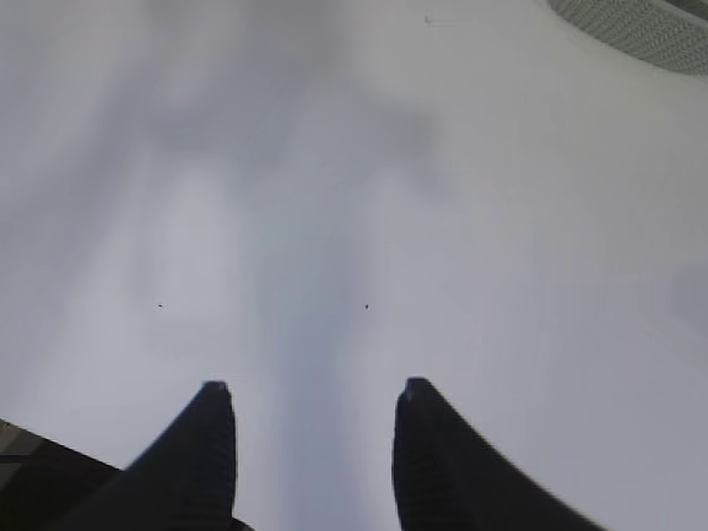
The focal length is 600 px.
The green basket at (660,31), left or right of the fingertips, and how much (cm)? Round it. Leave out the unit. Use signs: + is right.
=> +19
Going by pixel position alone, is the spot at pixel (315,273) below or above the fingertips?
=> above
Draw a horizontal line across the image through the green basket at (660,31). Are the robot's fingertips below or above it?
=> below
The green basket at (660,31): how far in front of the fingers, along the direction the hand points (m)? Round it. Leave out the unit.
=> 0.24
